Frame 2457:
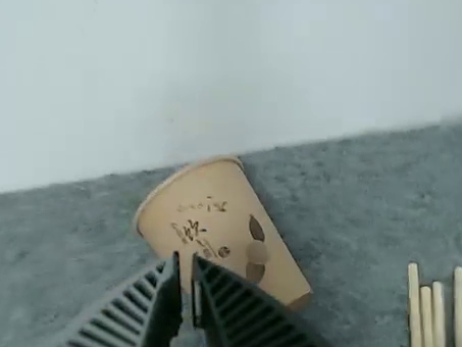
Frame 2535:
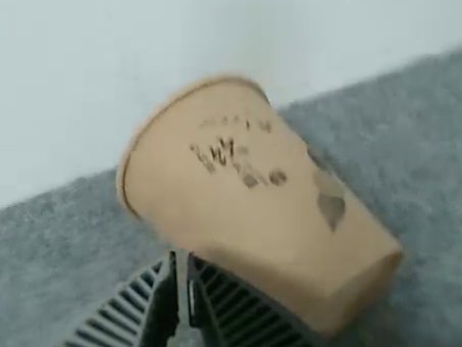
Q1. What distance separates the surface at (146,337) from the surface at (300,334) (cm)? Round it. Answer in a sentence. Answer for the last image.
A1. A straight line from the surface at (146,337) to the surface at (300,334) would be 3 centimeters long.

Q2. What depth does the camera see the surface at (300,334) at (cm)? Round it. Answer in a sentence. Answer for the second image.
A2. The surface at (300,334) has a depth from the camera of 9 centimeters.

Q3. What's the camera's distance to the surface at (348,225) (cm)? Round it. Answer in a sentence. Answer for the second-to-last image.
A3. The camera sees the surface at (348,225) at a depth of 26 centimeters.

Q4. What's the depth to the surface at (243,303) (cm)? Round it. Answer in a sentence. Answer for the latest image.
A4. From the lens, the surface at (243,303) is about 10 centimeters away.

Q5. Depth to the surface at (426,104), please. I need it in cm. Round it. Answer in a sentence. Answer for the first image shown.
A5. From the look of it, the surface at (426,104) is 32 centimeters from the camera.

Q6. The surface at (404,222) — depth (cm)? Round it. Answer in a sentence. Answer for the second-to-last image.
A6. Relative to the camera, the surface at (404,222) sits at a depth of 27 centimeters.

